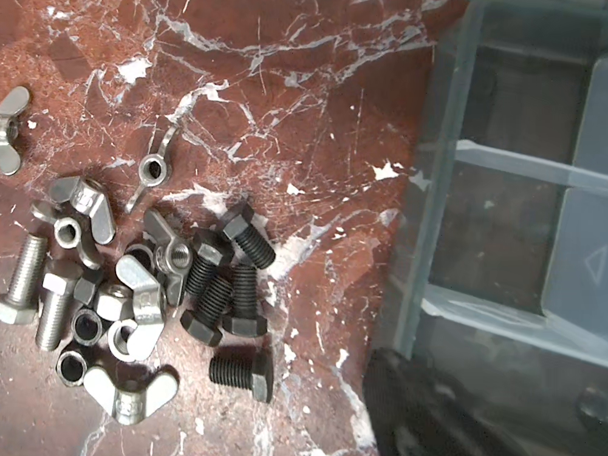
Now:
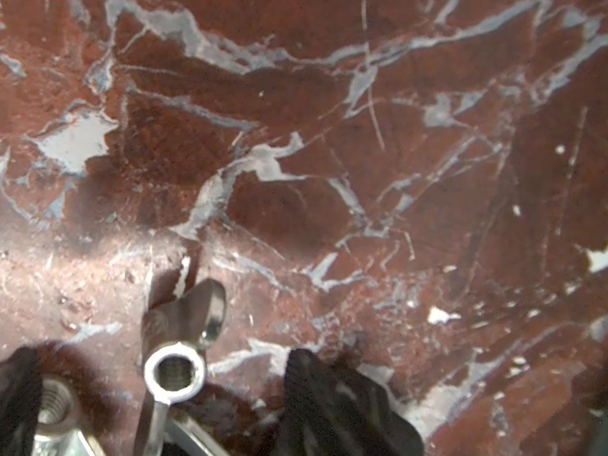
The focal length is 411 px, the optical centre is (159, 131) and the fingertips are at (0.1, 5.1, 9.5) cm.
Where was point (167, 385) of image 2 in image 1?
[148, 177]
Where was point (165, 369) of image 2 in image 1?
[148, 168]
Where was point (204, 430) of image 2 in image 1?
[163, 220]
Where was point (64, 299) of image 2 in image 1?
[112, 143]
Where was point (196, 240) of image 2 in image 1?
[176, 123]
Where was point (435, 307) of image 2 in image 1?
[291, 184]
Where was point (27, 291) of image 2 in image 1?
[97, 136]
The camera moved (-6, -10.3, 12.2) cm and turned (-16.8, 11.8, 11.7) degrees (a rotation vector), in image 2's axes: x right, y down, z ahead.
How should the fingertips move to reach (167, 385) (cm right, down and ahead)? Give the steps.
Match in image 1: (148, 177)
Lens distortion: small
Without the rotation = (148, 177) rotated by (16.8, -11.8, -11.7) degrees = (58, 66)
Disparity in y = 66 - 385 = -319 px
Pixels from centre = 66 - 131 = -65 px
Depth = (focal length * move down - pixels from centre * move ahead) / disparity = (411 * (-10.3) - (-65) * 12.2) / (-319) = (-4233.3 - (-793)) / (-319) = -3440.3 / (-319) = 10.8 cm
Right of the camera: about 0.2 cm
Down from the camera: about 6.2 cm
Offset = (right, down, depth) - fingertips = (0.2, 6.2, 10.8) - (0.1, 5.1, 9.5) = (0.1, 1.1, 1.3) cm
Between the fingers? maybe
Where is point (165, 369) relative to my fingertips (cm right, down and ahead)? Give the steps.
Match in image 1: (148, 168)
Lens distortion: small
Without the rotation = (148, 168) rotated by (16.8, -11.8, -11.7) degrees = (56, 57)
Disparity in y = 57 - 369 = -312 px
Pixels from centre = 57 - 131 = -74 px
Depth = (focal length * move down - pixels from centre * move ahead) / disparity = (411 * (-10.3) - (-74) * 12.2) / (-312) = (-4233.3 - (-902.8)) / (-312) = -3330.5 / (-312) = 10.7 cm
Right of the camera: about 0.2 cm
Down from the camera: about 5.8 cm
Offset = (right, down, depth) - fingertips = (0.2, 5.8, 10.7) - (0.1, 5.1, 9.5) = (0.1, 0.7, 1.2) cm
Between the fingers? maybe
